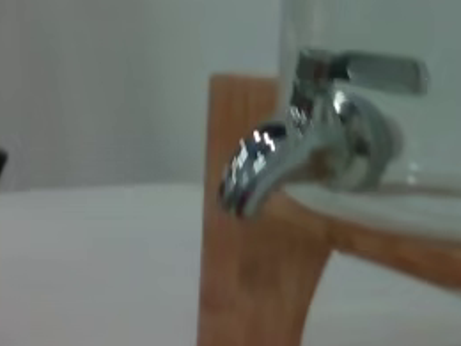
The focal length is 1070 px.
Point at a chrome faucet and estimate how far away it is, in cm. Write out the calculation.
Location: (332, 141)
Edges: (285, 110), (381, 174)
Apparent size = sqrt((381 - 285)^2 + (174 - 110)^2) = 115 px
Real size: about 4.1 cm
Distance from the camera = focal length * real size / apparent size = 1070 * 4.1 / 115 = 38.1 cm
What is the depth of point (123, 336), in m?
0.553
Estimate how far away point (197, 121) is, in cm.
87.9
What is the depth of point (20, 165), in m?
1.121
